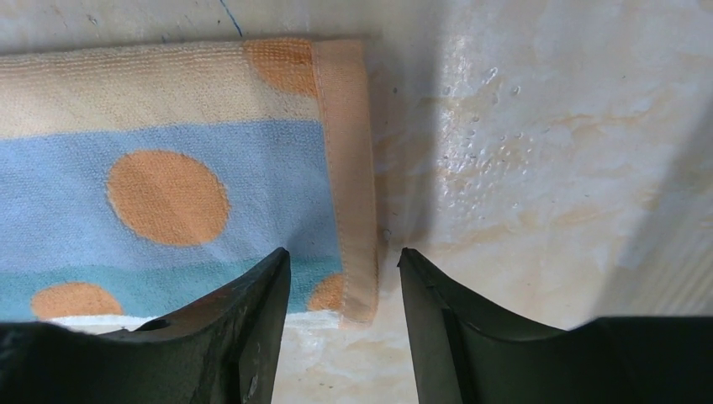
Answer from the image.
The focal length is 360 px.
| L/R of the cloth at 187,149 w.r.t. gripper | left |
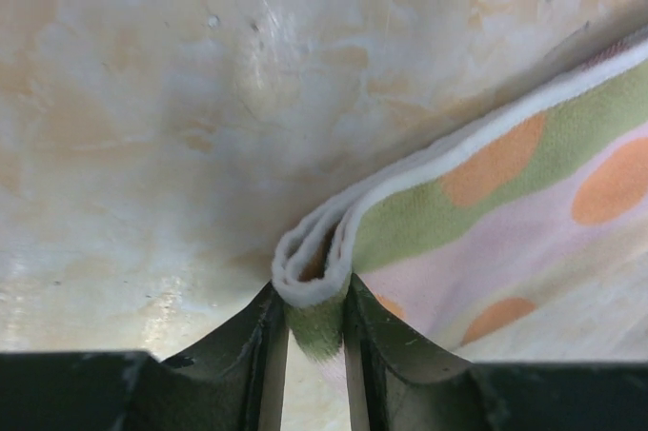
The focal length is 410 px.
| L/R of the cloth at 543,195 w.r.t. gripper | right |
